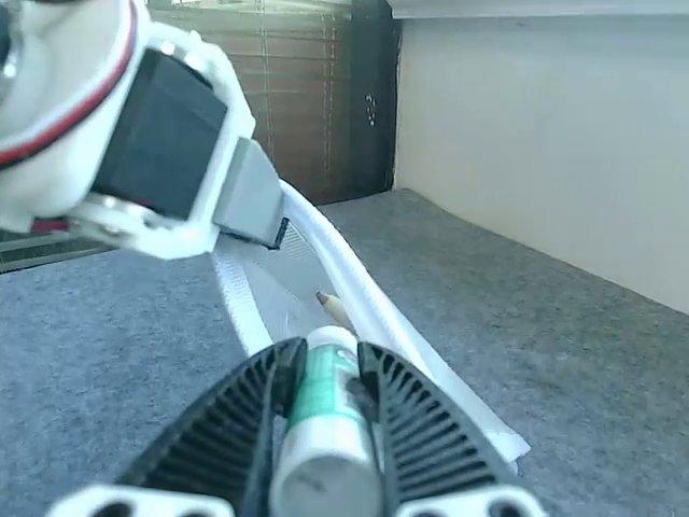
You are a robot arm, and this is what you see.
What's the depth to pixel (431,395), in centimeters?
10.4
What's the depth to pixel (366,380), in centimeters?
11.7
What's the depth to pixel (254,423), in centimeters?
9.5
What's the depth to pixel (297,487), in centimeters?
8.9
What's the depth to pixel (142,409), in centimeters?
32.4
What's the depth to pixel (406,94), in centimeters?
68.9
